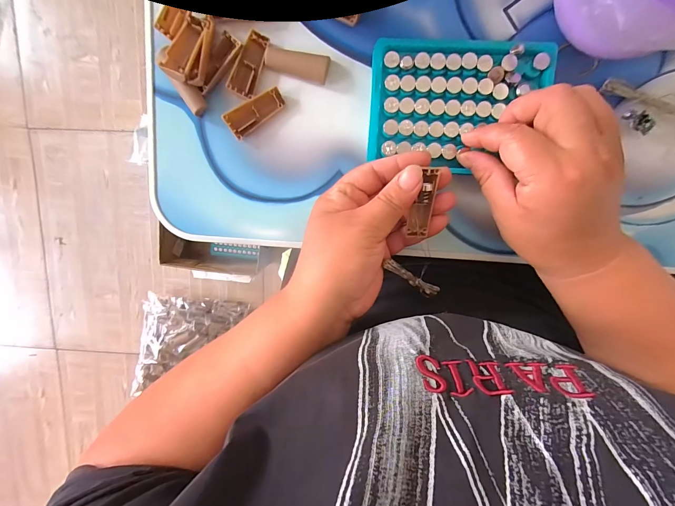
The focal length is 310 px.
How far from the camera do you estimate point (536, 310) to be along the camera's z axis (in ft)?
0.867

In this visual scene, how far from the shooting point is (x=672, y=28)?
0.174m

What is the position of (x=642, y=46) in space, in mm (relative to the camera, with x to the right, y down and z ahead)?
(188, -127, 190)

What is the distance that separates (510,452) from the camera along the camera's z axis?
13.4 centimetres

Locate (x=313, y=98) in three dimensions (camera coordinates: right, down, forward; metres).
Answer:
(-0.020, -0.128, 0.254)

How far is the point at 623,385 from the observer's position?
0.156m

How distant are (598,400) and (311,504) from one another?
0.142 metres

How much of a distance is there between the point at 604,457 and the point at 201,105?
0.330 m

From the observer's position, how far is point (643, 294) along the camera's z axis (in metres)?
0.196

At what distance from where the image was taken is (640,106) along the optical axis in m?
0.237

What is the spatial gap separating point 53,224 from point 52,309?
0.238m

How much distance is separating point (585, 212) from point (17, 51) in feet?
4.026

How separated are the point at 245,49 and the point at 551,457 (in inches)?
12.45

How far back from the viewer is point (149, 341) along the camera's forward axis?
2.459 ft

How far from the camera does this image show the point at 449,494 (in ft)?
0.411

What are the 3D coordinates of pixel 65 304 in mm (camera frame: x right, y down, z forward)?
(-765, 146, 867)

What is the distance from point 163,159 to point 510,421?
30.5 centimetres

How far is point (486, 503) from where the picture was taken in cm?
12.4

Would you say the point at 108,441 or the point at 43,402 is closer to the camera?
the point at 108,441

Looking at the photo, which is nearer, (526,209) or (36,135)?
(526,209)

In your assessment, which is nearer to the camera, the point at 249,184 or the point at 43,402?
the point at 249,184

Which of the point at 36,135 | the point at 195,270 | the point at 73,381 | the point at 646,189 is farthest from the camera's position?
the point at 73,381

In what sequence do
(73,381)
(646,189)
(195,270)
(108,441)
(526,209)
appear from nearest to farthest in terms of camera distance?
(526,209) → (108,441) → (646,189) → (195,270) → (73,381)
